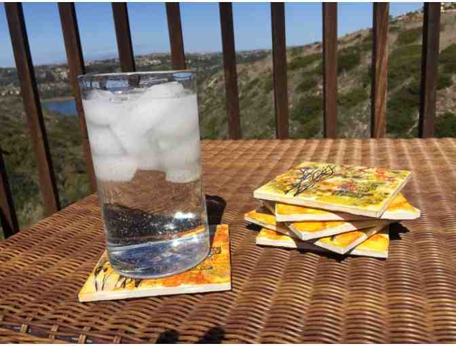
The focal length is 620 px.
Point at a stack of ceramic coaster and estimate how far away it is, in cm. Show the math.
Location: (332, 208)
Edges: (245, 215), (416, 208)
Size in pixels = sqrt((416 - 245)^2 + (215 - 208)^2) = 171 px
Real size ≈ 13.7 cm
Depth = focal length * real size / size in pixels = 620 * 13.7 / 171 = 49.7 cm
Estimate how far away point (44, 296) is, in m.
0.465
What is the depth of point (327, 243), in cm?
47.3
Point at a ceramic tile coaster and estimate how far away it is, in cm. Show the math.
Location: (336, 188)
Edges: (254, 190), (401, 188)
Size in pixels = sqrt((401 - 254)^2 + (190 - 188)^2) = 147 px
Real size ≈ 12.3 cm
Depth = focal length * real size / size in pixels = 620 * 12.3 / 147 = 51.9 cm
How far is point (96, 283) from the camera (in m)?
0.464
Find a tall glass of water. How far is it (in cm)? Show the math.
Location: (147, 170)
Edges: (135, 72), (161, 276)
Size in pixels = sqrt((161 - 135)^2 + (276 - 72)^2) = 206 px
Real size ≈ 15.0 cm
Depth = focal length * real size / size in pixels = 620 * 15.0 / 206 = 45.1 cm
